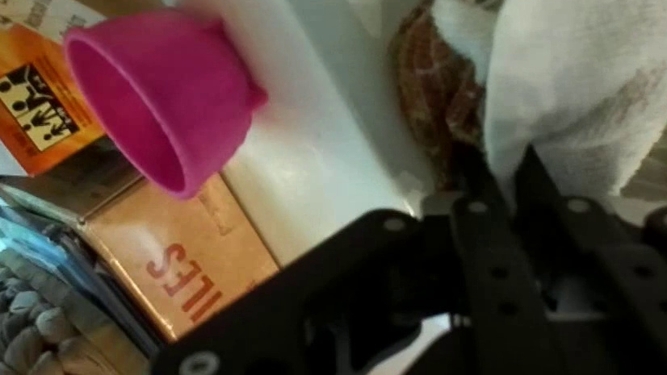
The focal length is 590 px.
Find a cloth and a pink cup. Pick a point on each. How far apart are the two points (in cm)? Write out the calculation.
Cloth: at (597, 18), depth ~ 13.4 cm
Pink cup: at (169, 90), depth ~ 15.5 cm
Offset across the image ~ 10.6 cm
Depth offset = 15.5 - 13.4 = 2.1 cm
Total distance = sqrt(offset across the image**2 + depth offset**2) = sqrt(10.6**2 + 2.1**2) = 10.8 cm
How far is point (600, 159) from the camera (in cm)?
14.5
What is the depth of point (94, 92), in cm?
18.8
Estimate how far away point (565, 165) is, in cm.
14.7
